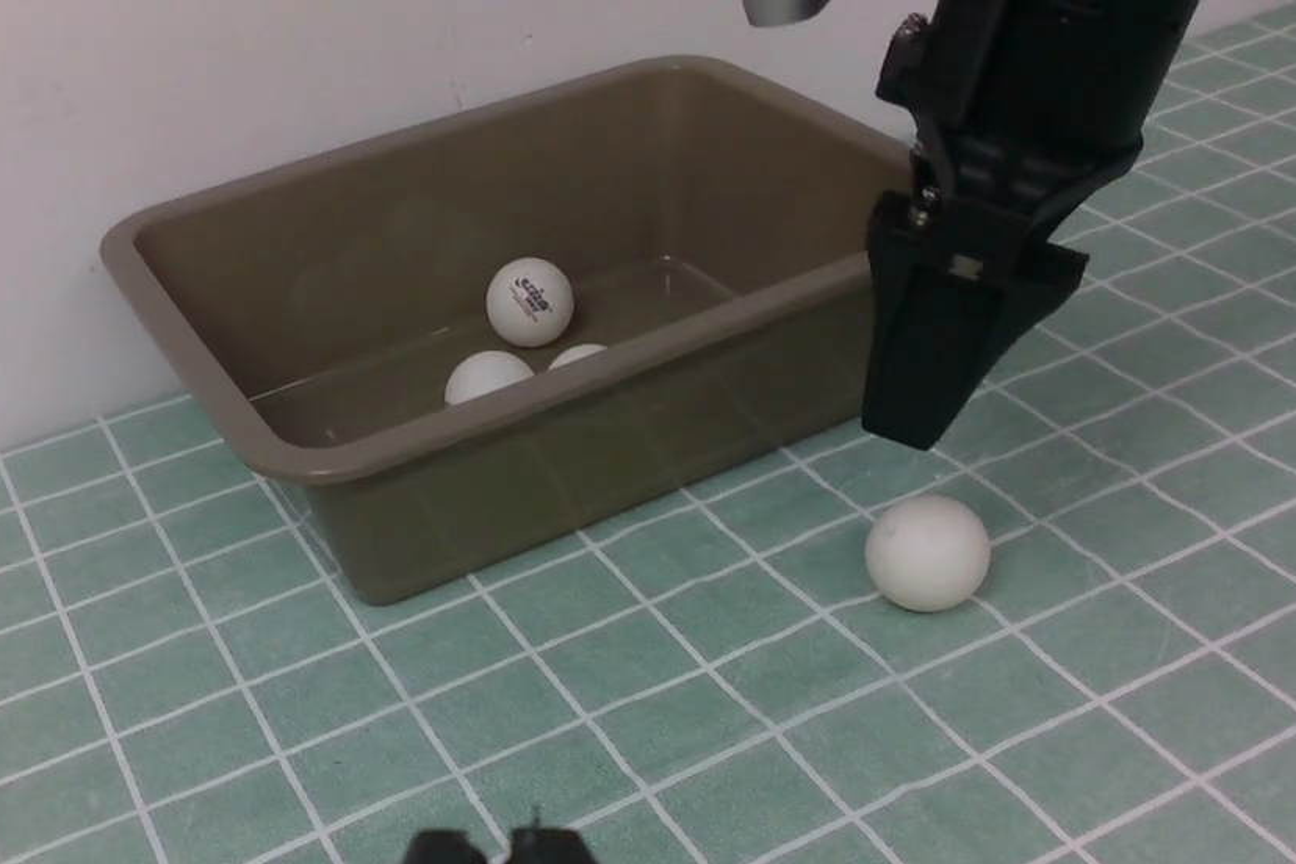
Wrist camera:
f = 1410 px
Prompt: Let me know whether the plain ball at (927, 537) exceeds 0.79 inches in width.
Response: Yep

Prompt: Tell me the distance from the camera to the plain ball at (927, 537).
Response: About 18.8 inches

